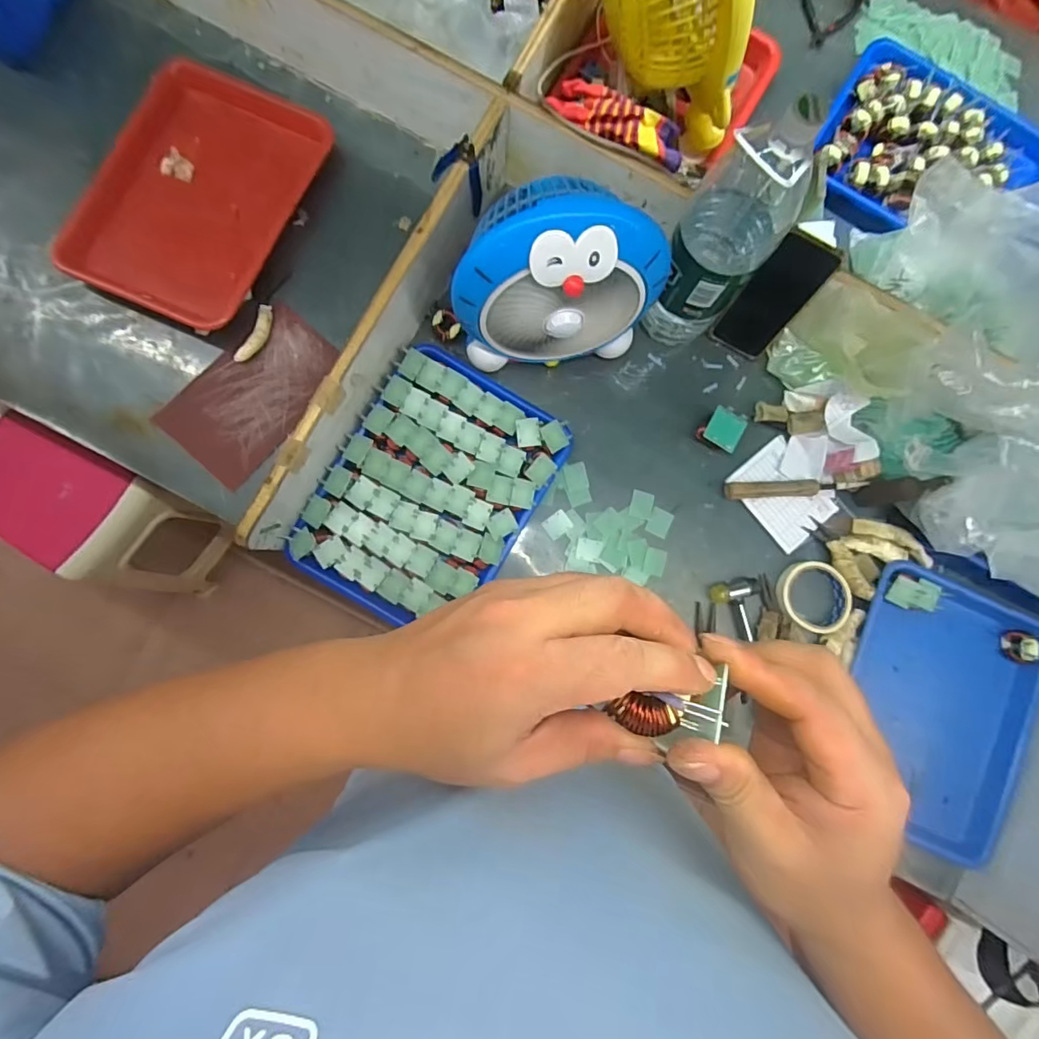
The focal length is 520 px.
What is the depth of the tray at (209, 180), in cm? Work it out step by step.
Endpoints: (254, 87), (129, 303)
Physical span: about 32.3 cm
Span in pixels = sqrt((254 - 129)^2 + (303 - 87)^2) = 250 px
Depth = focal length * physical span / span in pixels = 520 * 32.3 / 250 = 67.2 cm
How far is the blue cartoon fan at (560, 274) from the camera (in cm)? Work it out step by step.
Endpoints: (452, 274), (670, 274)
Physical span: about 24.6 cm
Span in pixels = 670 - 452 = 218 px
Depth = focal length * physical span / span in pixels = 520 * 24.6 / 218 = 58.7 cm
